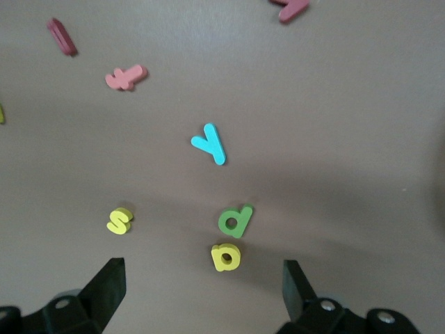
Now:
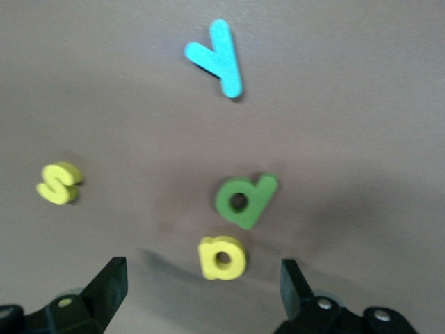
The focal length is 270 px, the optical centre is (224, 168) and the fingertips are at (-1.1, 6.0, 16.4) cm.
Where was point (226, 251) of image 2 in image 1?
[227, 253]
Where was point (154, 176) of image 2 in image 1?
[178, 211]
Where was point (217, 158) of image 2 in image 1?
[216, 198]
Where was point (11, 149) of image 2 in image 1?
[88, 202]
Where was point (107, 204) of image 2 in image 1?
[150, 230]
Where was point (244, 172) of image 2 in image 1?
[233, 204]
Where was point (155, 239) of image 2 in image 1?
[183, 249]
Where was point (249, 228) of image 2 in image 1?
[240, 237]
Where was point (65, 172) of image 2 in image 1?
[123, 214]
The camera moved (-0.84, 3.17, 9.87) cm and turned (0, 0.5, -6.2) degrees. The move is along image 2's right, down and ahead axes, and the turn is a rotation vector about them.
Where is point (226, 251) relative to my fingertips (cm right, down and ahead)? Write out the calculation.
In image 1: (227, 253)
Lens distortion: small, but there's too little parallax to triangulate reliably
Estimated depth ≈ 15.1 cm
Right of the camera = (x - centre x) · depth / focal length = (226 - 224) · 15.1 / 270 = 0.1 cm
Down from the camera = (y - centre y) · depth / focal length = (251 - 168) · 15.1 / 270 = 4.6 cm
Offset = (right, down, depth) - fingertips = (0.1, 4.6, 15.1) - (-1.1, 6.0, 16.4) = (1.2, -1.4, -1.3) cm
Is that point where the fingertips would close? maybe
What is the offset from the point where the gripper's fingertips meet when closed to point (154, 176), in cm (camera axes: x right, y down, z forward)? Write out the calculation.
In image 1: (178, 211)
Lens distortion: small
Without the rotation = (178, 211) rotated by (0, -0.5, 6.2) degrees = (171, 206)
Disparity in y = 206 - 176 = 30 px
Pixels from centre = 206 - 168 = 38 px
Depth = (focal length · move down - pixels from centre · move ahead) / disparity = (270 · 3.17 - 38 · 9.87) / 30 = (855.9 - 375.06) / 30 = 480.84 / 30 = 16.0 cm
Right of the camera = (x - centre x) · depth / focal length = (154 - 224) · 16.0 / 270 = -4.1 cm
Down from the camera = (y - centre y) · depth / focal length = (176 - 168) · 16.0 / 270 = 0.5 cm
Offset = (right, down, depth) - fingertips = (-4.1, 0.5, 16.0) - (-1.1, 6.0, 16.4) = (-3.0, -5.5, -0.4) cm
Is that point where the fingertips would close? no
